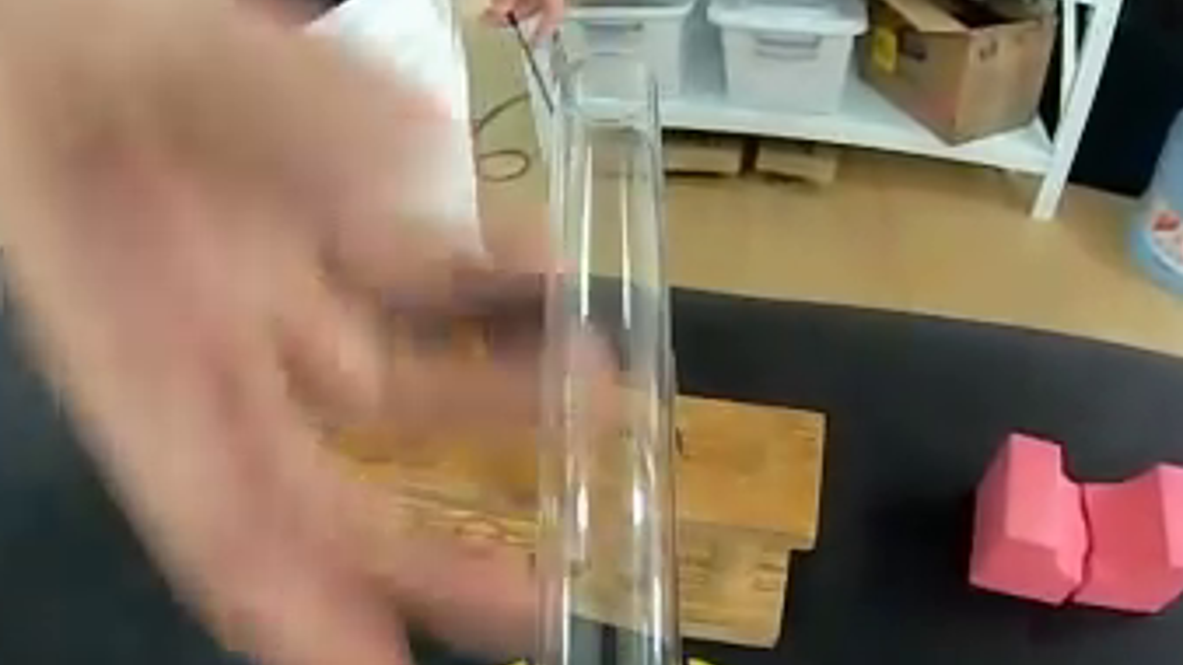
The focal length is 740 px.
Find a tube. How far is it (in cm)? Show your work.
Location: (610, 645)
Edges: (540, 640), (677, 640)
Apparent span = 677 - 540 = 137 px
Physical span ~ 1.9 cm
Distance = focal length * physical span / apparent span = 740 * 1.9 / 137 = 10.3 cm
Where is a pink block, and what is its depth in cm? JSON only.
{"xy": [1030, 530], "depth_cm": 21.1}
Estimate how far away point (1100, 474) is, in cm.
25.8
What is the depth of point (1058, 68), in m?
1.319
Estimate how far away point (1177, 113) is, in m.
1.164
